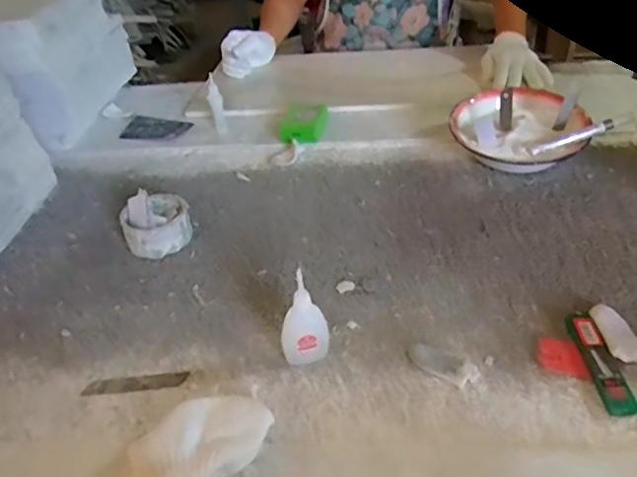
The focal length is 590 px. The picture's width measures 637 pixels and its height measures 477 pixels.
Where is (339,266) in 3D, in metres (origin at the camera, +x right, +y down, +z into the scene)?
(0.025, 0.033, 0.691)

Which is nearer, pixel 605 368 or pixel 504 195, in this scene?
pixel 605 368

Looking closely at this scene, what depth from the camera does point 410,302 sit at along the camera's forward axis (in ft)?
2.084

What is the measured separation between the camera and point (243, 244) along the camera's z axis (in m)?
0.726

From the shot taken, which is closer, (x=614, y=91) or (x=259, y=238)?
(x=259, y=238)

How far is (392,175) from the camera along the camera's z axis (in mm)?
849

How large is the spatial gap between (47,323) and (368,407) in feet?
1.227

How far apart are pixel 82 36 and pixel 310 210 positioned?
511mm

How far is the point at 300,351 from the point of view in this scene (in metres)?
0.560

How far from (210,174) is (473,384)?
52.0 centimetres

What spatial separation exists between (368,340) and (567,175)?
1.357 feet

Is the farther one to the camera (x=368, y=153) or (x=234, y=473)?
(x=368, y=153)

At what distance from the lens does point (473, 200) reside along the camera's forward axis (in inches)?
30.77

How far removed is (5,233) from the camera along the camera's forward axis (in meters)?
0.791

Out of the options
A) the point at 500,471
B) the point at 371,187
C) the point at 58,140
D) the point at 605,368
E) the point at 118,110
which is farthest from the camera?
the point at 118,110

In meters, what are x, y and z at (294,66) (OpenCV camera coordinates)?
(-0.049, -0.350, 1.194)

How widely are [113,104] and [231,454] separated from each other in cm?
81.1

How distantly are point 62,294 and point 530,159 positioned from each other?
62.3cm

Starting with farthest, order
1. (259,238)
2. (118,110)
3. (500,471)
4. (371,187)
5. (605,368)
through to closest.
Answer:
(118,110)
(371,187)
(259,238)
(605,368)
(500,471)

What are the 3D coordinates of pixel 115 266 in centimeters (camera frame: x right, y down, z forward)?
(-25.0, 3.5, 72.5)

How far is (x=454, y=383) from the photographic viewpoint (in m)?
0.537

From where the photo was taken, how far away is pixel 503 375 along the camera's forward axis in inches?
21.26

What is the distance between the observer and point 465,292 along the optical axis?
639 mm
